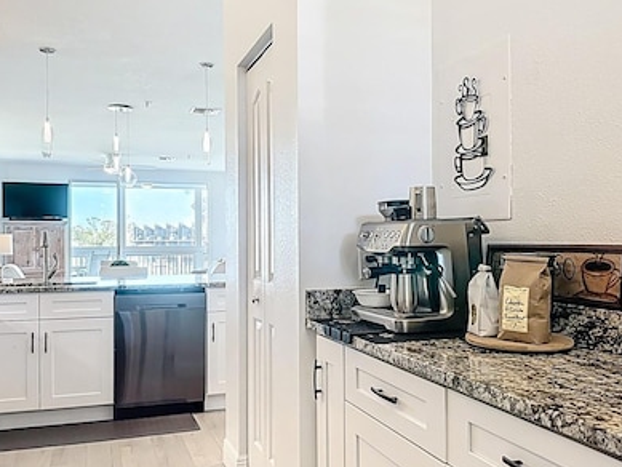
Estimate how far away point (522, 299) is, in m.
1.537
